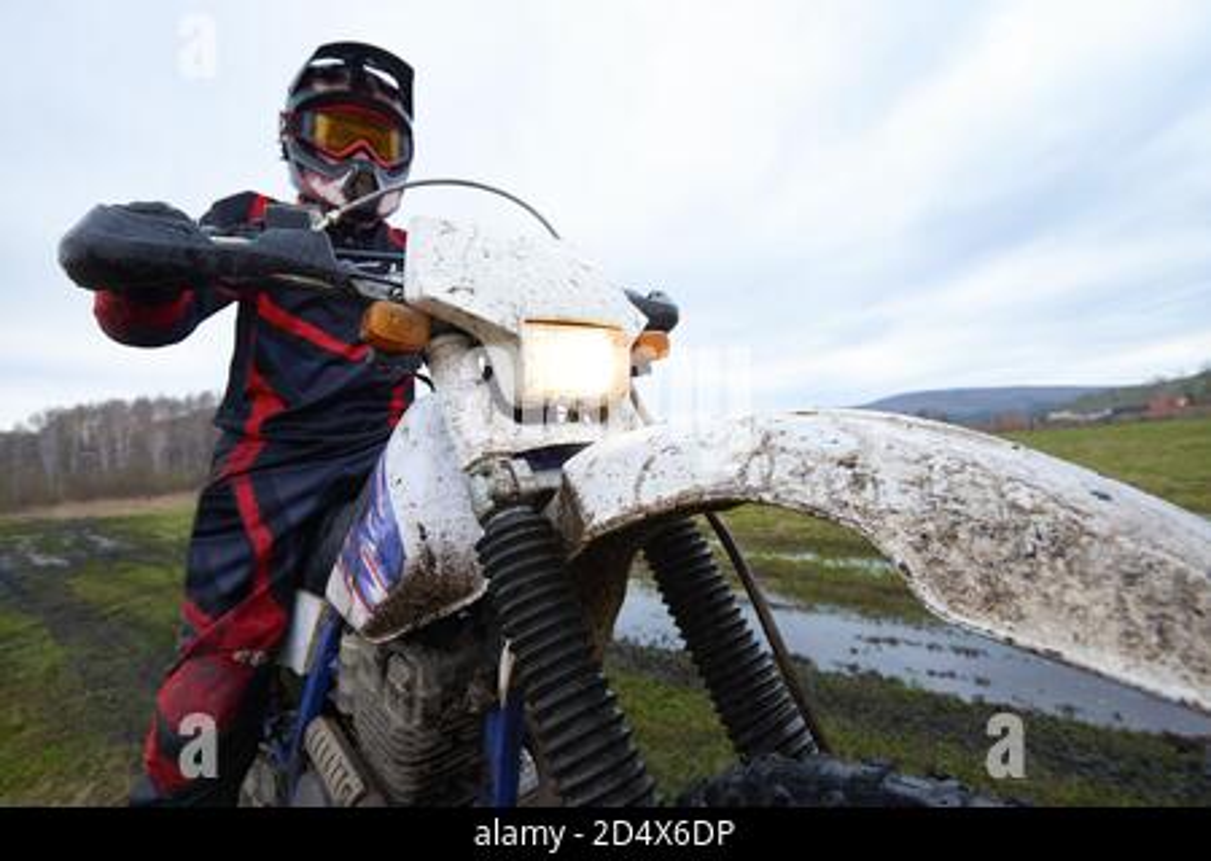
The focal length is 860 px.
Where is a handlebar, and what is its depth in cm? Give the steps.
Position in the image: (238, 254)
Edge pixels: (60, 243), (674, 308)
Apparent size = √((674 - 60)² + (308 - 243)²) = 617 px
Physical size ≈ 78.5 cm
Depth = focal length × physical size / apparent size = 860 × 78.5 / 617 = 109.4 cm
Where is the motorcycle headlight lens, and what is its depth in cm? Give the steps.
Position in the image: (574, 364)
Edge pixels: (523, 361), (628, 364)
Apparent size = √((628 - 523)² + (364 - 361)²) = 105 px
Physical size ≈ 13.3 cm
Depth = focal length × physical size / apparent size = 860 × 13.3 / 105 = 108.9 cm
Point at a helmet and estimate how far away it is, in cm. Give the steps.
Position in the image: (348, 127)
Edge pixels: (351, 216), (353, 44)
Apparent size = √((353 - 351)² + (216 - 44)²) = 172 px
Physical size ≈ 32.2 cm
Depth = focal length × physical size / apparent size = 860 × 32.2 / 172 = 161.0 cm
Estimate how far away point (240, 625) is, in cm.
143.5
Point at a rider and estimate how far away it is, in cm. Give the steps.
Position in the image: (278, 415)
Edge pixels: (192, 803), (359, 44)
Apparent size = √((359 - 192)² + (803 - 44)²) = 777 px
Physical size ≈ 139.7 cm
Depth = focal length × physical size / apparent size = 860 × 139.7 / 777 = 154.6 cm
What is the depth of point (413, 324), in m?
1.099
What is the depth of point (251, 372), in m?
1.574
